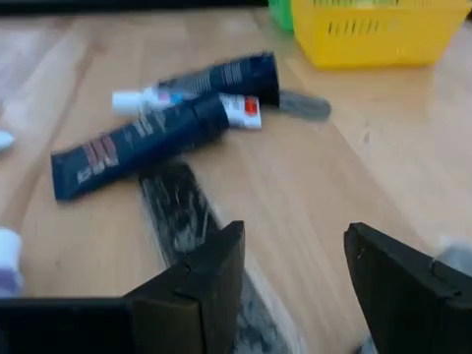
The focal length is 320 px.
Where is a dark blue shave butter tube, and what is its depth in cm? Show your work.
Position in the image: (170, 131)
Edge pixels: (53, 179), (223, 107)
Size in the image = sqrt((223 - 53)^2 + (179 - 107)^2) = 185 px
Physical size: about 10.3 cm
Depth = focal length * physical size / size in the image = 320 * 10.3 / 185 = 17.8 cm
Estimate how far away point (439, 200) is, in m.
0.17
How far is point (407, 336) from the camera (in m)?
0.07
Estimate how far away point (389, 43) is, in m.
0.29
